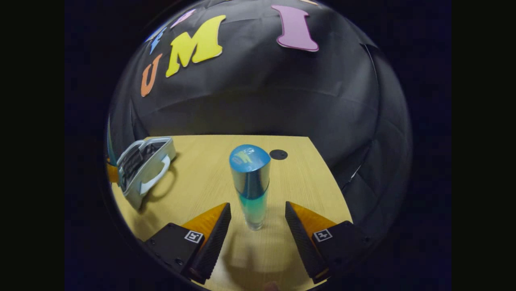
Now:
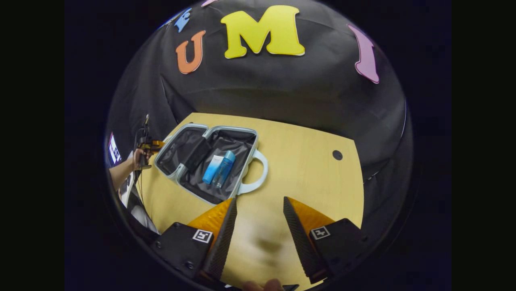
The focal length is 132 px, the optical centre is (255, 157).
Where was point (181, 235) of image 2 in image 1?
on the gripper
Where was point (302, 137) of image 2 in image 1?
[225, 144]
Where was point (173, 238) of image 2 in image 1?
on the gripper
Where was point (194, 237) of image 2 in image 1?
on the gripper
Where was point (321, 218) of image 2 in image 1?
on the gripper
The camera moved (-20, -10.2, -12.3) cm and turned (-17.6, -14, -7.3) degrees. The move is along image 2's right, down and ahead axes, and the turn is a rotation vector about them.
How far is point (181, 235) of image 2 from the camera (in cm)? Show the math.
Match in image 1: it moves with the camera, so can't triangulate
Depth ~ 6.7 cm
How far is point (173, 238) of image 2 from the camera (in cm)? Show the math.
Match in image 1: it moves with the camera, so can't triangulate
Depth ~ 6.1 cm
